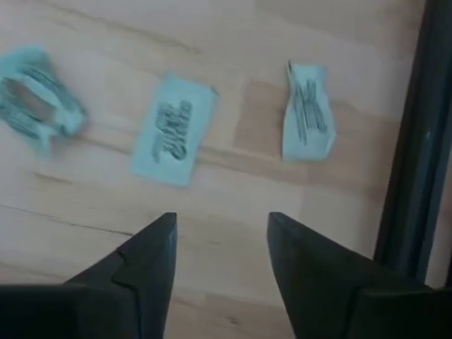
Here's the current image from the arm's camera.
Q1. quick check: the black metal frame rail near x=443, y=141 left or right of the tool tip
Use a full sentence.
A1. The lateral correction needed for the black metal frame rail near x=443, y=141 is to the right.

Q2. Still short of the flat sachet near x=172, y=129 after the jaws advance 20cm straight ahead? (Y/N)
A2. N.

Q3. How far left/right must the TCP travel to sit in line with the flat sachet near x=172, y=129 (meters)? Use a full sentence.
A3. The lateral shift required before the jaws line up with the flat sachet near x=172, y=129 is 0.023m to the left.

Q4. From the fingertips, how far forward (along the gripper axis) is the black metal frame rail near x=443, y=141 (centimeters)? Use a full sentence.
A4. Measured along the approach axis, the fingertips are short of the black metal frame rail near x=443, y=141 by 8.7cm.

